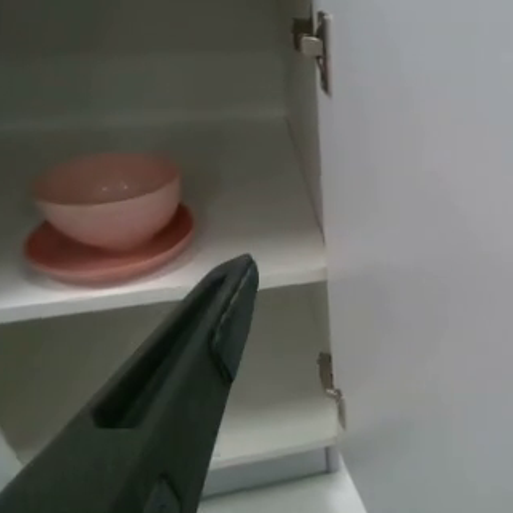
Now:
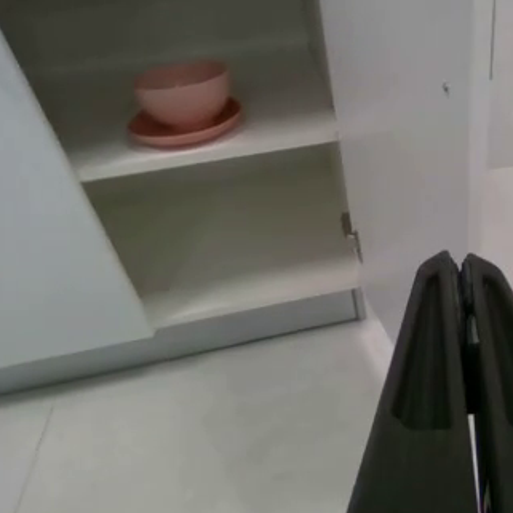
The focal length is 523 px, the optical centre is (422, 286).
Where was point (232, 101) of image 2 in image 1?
[182, 211]
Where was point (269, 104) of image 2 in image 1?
[234, 214]
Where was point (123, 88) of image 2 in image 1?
[38, 167]
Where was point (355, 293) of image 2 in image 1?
[329, 448]
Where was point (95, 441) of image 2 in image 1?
out of view
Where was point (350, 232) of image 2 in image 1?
[331, 387]
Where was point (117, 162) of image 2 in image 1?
[0, 303]
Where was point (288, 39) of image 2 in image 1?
[264, 110]
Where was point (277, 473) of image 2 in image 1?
out of view
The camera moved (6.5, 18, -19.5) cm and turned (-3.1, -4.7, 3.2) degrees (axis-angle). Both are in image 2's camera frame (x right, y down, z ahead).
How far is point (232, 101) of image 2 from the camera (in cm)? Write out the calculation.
Same point in image 1: (182, 211)
Lens distortion: small
Corrected for the turn = (182, 211) rotated by (3.1, 4.7, -3.2) degrees = (226, 197)
Disparity in y = 197 − 101 = 96 px
Pixels from centre = 197 − 286 = -89 px
Depth = (focal length × move down − pixels from centre × move ahead) / disparity = (523 × 18 − (-89) × (-19.5)) / 96 = (9414 − 1735.5) / 96 = 7678.5 / 96 = 80.0 cm
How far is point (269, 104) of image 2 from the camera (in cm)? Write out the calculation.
Same point in image 1: (234, 214)
Lens distortion: small
Corrected for the turn = (234, 214) rotated by (3.1, 4.7, -3.2) degrees = (275, 196)
Disparity in y = 196 − 104 = 92 px
Pixels from centre = 196 − 286 = -90 px
Depth = (focal length × move down − pixels from centre × move ahead) / disparity = (523 × 18 − (-90) × (-19.5)) / 92 = (9414 − 1755) / 92 = 7659 / 92 = 83.2 cm
